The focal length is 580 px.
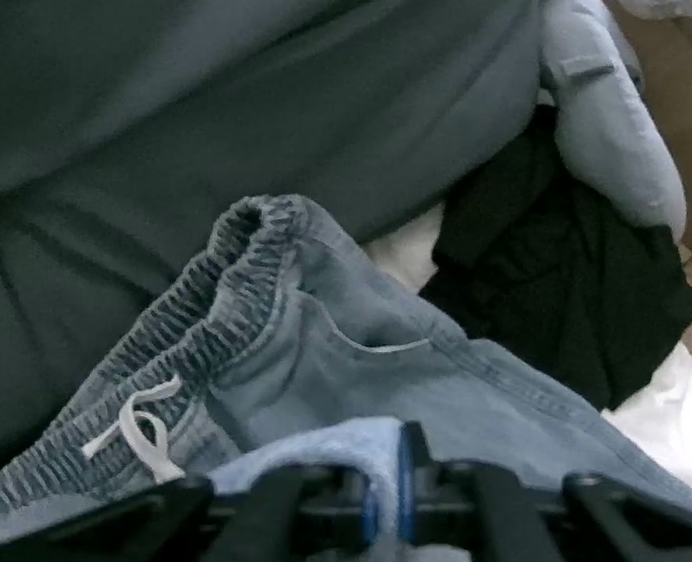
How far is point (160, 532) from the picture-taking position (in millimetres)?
75

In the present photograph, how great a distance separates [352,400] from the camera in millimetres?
386

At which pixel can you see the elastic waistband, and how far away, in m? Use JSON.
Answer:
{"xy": [232, 260], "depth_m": 0.335}

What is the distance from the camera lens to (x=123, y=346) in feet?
1.013

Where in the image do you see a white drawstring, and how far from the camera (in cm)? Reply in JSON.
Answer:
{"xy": [142, 427], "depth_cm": 30.8}

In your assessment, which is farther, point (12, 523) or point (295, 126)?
point (295, 126)

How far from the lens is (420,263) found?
1.562ft

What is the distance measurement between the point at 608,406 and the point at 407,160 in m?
0.290

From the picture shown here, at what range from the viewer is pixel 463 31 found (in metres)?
0.374

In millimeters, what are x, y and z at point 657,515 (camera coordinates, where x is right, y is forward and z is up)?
(47, 73, -36)

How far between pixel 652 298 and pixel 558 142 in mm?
176

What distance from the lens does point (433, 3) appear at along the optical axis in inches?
13.15

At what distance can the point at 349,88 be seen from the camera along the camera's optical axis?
1.112 feet

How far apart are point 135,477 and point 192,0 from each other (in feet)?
0.821

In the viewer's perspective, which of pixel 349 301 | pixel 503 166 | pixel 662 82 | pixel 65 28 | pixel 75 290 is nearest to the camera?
pixel 65 28

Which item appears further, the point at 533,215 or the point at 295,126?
the point at 533,215

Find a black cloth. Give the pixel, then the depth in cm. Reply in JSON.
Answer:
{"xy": [565, 268], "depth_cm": 48.7}

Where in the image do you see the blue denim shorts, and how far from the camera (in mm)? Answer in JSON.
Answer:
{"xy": [356, 361], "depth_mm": 382}

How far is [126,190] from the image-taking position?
27.8 cm

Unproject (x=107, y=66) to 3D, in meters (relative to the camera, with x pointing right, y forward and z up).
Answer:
(-0.108, 0.229, 0.095)

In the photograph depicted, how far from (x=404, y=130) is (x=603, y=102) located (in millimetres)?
200
